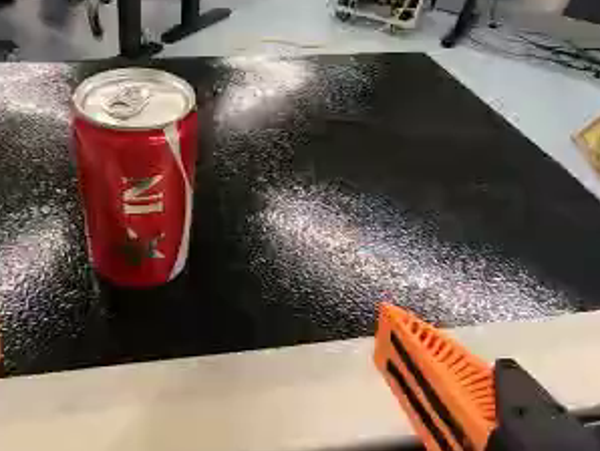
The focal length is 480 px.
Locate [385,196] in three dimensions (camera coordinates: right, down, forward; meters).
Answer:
(0.058, -0.021, 0.371)

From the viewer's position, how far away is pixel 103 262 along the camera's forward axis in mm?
261

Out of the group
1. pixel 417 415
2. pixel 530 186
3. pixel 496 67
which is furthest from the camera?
pixel 496 67

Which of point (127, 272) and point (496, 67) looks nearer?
point (127, 272)

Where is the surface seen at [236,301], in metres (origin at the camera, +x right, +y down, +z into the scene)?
(-0.037, 0.044, 0.277)

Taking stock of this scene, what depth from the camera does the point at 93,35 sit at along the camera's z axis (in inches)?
93.32

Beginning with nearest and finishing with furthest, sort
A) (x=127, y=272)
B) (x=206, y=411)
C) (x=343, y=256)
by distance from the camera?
(x=206, y=411) < (x=127, y=272) < (x=343, y=256)

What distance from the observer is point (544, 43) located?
3.189 meters

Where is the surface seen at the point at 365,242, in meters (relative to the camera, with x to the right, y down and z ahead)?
(0.040, 0.011, 0.330)

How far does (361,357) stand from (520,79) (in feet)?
9.328

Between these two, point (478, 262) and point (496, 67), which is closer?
point (478, 262)

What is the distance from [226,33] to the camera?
2611 mm

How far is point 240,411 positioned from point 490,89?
266.9 cm

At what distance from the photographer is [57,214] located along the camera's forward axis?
298 millimetres

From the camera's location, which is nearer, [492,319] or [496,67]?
[492,319]

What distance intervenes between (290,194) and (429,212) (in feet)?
0.313

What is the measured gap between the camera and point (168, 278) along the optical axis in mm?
277

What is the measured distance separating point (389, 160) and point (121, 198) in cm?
23.6

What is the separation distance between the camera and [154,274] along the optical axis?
0.882ft

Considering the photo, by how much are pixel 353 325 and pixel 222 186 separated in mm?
136

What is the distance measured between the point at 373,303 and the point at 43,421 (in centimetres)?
18.6

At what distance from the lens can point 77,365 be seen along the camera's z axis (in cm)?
22.5

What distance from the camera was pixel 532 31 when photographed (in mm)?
3258
